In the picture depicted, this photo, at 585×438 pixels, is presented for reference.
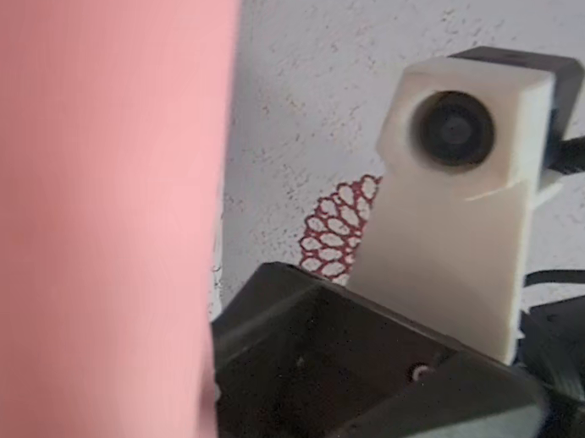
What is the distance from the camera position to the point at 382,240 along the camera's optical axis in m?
0.21

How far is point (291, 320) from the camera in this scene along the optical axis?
192 mm

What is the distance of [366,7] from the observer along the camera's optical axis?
0.68 meters

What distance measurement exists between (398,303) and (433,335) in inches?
0.70

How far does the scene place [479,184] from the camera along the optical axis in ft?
0.62

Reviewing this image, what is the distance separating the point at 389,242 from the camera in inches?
8.12

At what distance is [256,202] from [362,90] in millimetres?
164

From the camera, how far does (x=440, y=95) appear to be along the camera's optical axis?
0.19 metres

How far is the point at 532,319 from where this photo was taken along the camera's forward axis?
270mm

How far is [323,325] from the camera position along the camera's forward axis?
201 millimetres

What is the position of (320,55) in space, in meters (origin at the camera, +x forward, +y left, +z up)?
(0.690, -0.023, 0.171)

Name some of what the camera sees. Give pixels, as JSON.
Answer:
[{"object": "paper", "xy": [81, 158]}]

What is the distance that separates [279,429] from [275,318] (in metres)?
0.04

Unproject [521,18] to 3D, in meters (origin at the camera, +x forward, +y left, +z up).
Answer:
(0.668, -0.201, 0.181)
